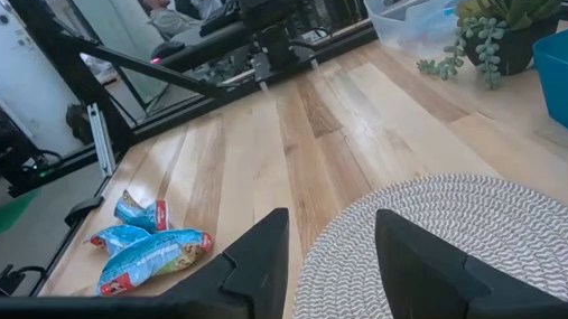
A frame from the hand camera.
**The gripper tips — how far from the loose bars @ (149, 244)? Answer in centimetres.**
29.2

